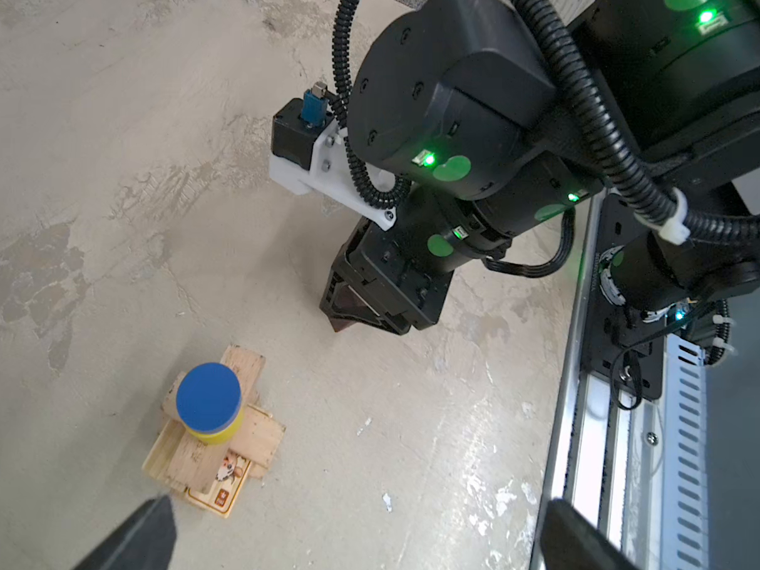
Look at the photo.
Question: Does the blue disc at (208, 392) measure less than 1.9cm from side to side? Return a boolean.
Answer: False

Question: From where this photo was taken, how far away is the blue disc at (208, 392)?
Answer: 20.9cm

